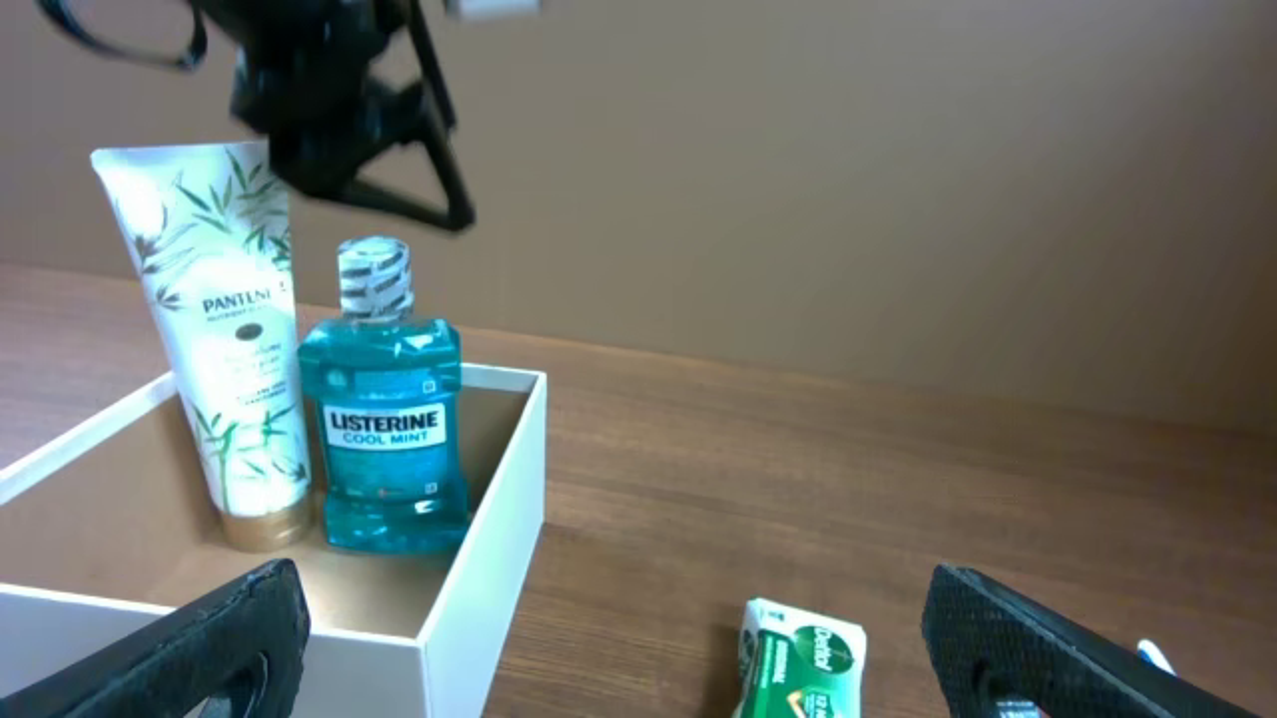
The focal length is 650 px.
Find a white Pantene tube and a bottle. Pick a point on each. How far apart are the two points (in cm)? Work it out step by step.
White Pantene tube: at (196, 196), depth ≈ 28.1 cm
Bottle: at (380, 356), depth ≈ 30.4 cm
Gap across the image ≈ 10.0 cm
Depth gap = 30.4 − 28.1 = 2.3 cm
Straight-line distance = √(gap across the image² + depth gap²) = √(10.0² + 2.3²) = 10.3 cm
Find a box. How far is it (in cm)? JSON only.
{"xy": [112, 547], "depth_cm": 29.8}
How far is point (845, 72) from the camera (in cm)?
51.2
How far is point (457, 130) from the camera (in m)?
0.582
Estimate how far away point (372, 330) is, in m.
0.303
